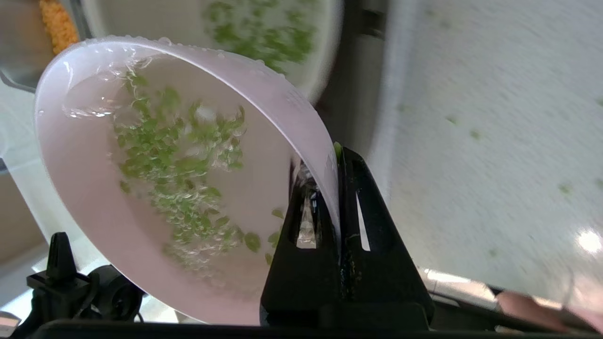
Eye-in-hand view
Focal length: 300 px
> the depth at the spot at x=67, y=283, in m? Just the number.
0.501
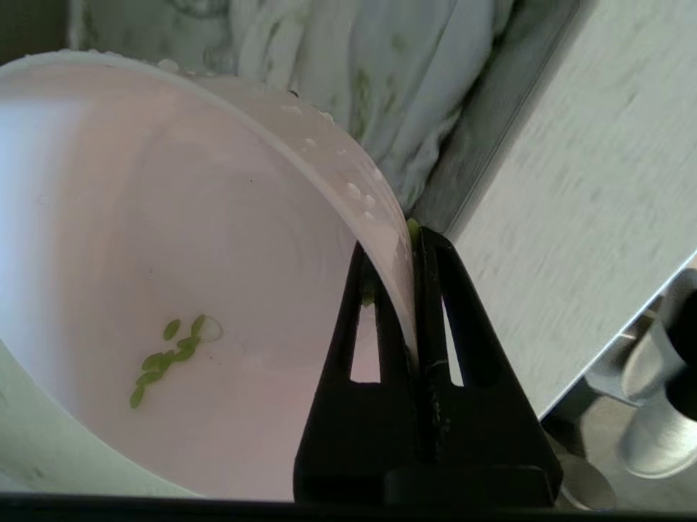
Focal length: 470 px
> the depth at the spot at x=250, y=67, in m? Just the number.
0.418
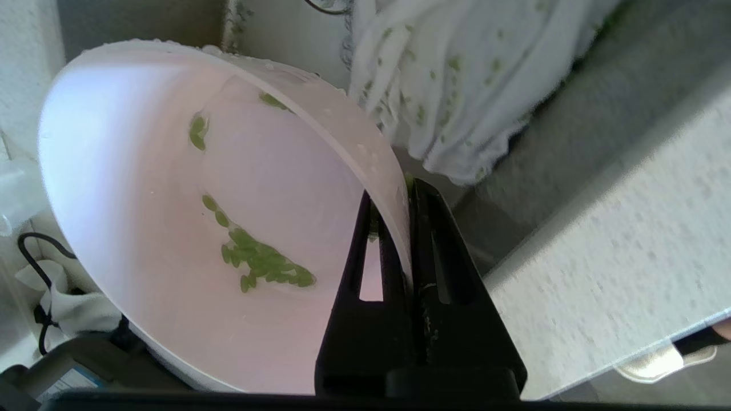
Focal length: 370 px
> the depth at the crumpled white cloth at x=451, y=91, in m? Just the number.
0.390
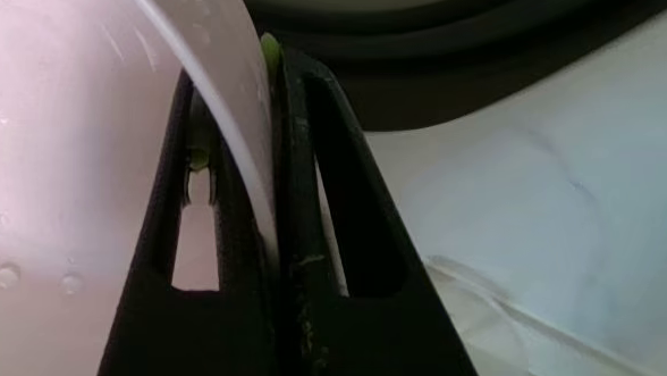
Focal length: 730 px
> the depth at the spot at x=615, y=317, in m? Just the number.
0.575
